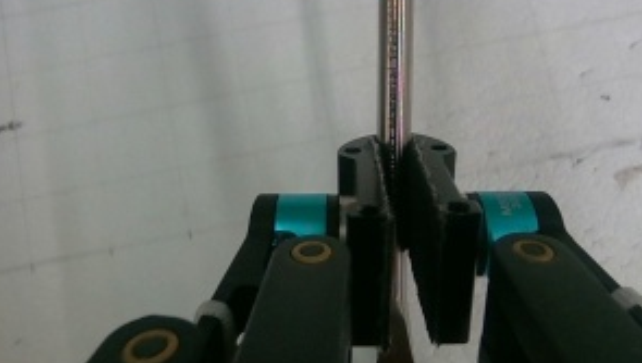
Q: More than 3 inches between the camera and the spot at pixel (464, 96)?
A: Yes
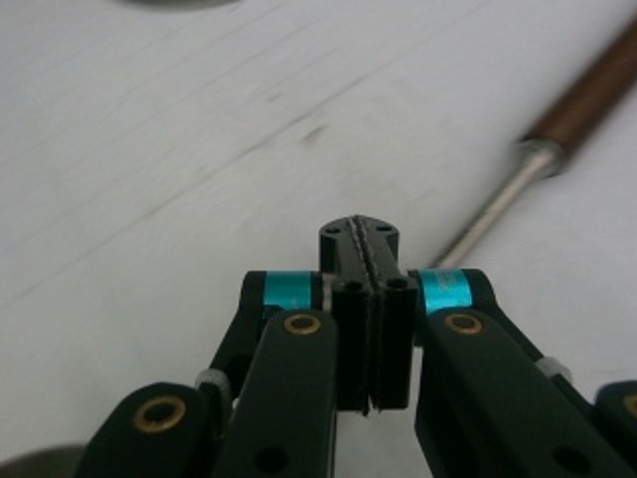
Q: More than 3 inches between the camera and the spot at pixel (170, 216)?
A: Yes
